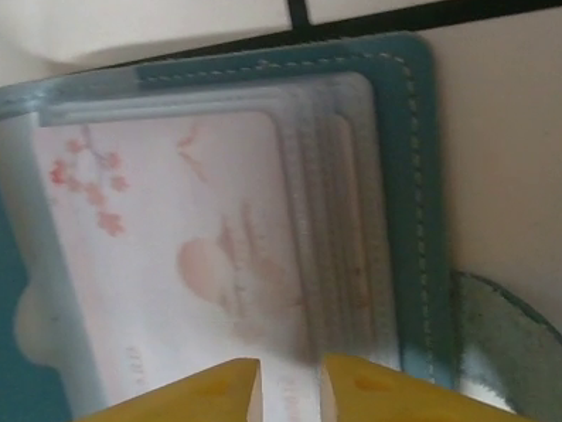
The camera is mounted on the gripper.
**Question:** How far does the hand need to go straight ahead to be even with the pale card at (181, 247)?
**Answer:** 0.018 m

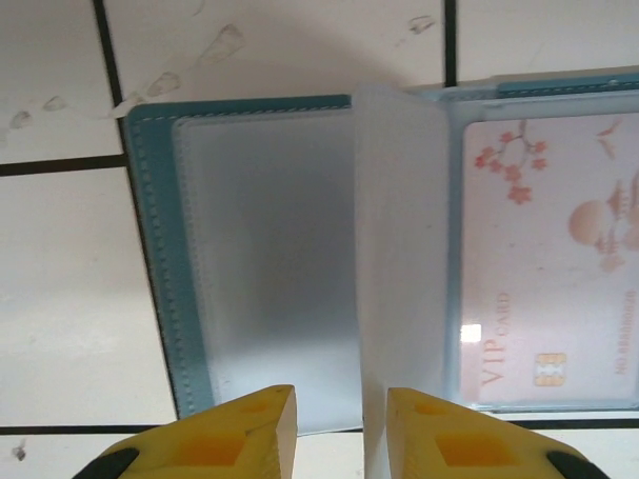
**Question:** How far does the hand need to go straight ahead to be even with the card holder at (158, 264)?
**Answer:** 0.055 m

